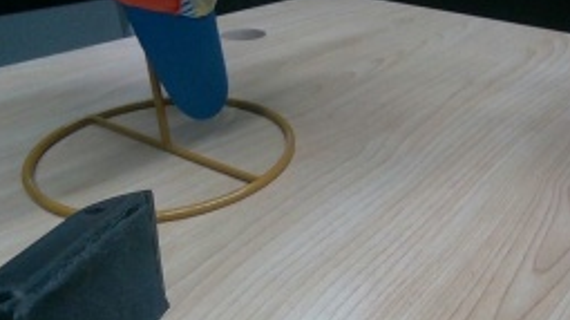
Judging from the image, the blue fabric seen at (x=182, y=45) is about seven centimetres long.
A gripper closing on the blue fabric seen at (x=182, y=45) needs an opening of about four centimetres.
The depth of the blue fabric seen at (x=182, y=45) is twenty-seven centimetres.
